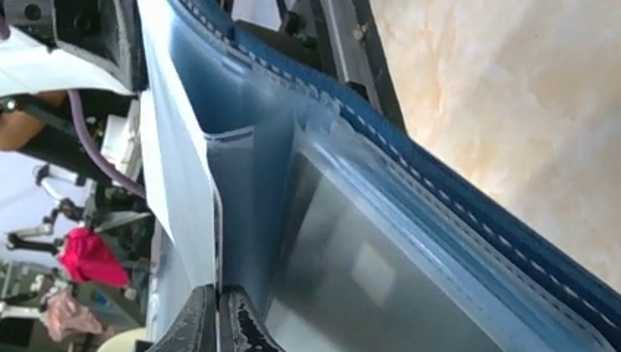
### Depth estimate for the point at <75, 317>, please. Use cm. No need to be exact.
314 centimeters

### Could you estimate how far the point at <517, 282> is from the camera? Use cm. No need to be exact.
9 centimeters

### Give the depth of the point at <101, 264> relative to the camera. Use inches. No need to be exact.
112 inches

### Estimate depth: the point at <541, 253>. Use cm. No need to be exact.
9 centimeters

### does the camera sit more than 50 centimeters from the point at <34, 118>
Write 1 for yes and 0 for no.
1

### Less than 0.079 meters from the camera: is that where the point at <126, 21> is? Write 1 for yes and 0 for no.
0

